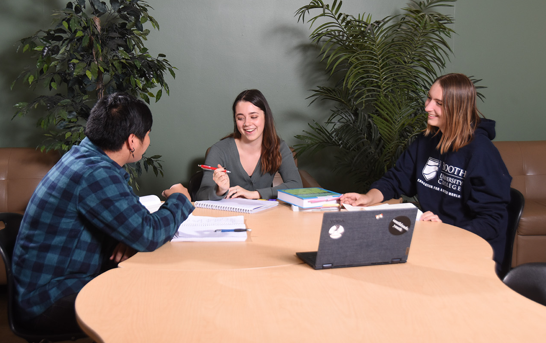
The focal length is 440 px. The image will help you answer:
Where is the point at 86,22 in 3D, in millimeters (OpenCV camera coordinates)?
(-1226, -986, 2867)

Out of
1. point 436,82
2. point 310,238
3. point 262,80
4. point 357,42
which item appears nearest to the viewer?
point 310,238

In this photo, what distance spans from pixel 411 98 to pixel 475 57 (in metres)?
1.29

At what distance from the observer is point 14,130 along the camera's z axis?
3793 mm

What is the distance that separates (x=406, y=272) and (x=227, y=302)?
530mm

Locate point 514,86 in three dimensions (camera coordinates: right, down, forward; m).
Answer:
(2.38, -0.83, 4.28)

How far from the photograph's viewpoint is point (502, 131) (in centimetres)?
436

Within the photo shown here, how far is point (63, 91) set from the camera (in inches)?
146

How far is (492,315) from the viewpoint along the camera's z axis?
100cm

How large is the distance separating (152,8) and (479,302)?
3.32m

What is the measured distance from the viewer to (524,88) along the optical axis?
169 inches

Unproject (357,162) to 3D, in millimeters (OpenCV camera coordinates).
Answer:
(694, -72, 3579)

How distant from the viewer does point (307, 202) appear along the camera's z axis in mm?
2012

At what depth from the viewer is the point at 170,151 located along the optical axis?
3.98 m

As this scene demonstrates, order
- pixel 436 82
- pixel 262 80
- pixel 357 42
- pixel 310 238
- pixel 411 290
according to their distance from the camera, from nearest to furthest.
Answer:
pixel 411 290 < pixel 310 238 < pixel 436 82 < pixel 357 42 < pixel 262 80

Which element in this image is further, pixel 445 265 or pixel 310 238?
pixel 310 238

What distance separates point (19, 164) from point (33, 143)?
0.44m

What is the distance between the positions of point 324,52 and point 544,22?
2.18m

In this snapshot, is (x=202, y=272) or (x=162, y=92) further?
(x=162, y=92)

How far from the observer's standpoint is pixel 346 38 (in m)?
3.48

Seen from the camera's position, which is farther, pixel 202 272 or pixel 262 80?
pixel 262 80

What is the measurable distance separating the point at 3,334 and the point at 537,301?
258 centimetres

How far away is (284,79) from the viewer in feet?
13.2
